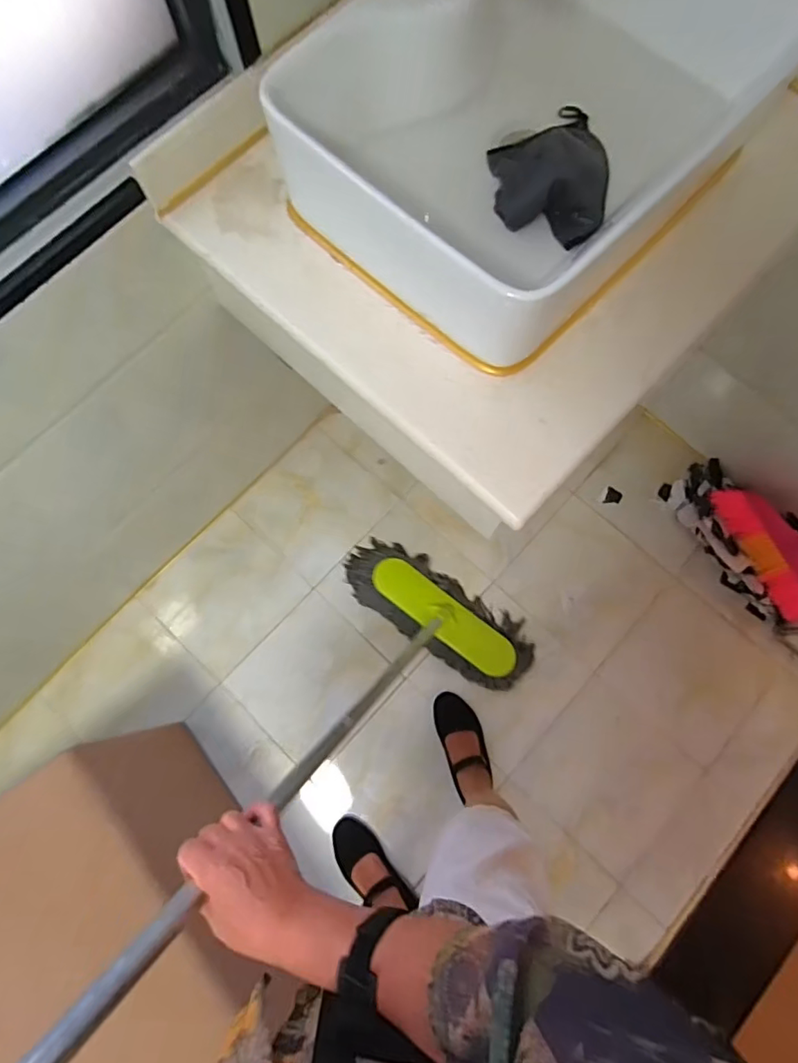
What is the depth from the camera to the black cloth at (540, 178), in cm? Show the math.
Edges: (567, 105), (568, 251)
Physical size parallel to the image plane: about 15.9 cm
Apparent size = sqrt((568 - 567)^2 + (251 - 105)^2) = 146 px
Focal length: about 540 px
Depth = focal length * physical size / apparent size = 540 * 15.9 / 146 = 58.8 cm
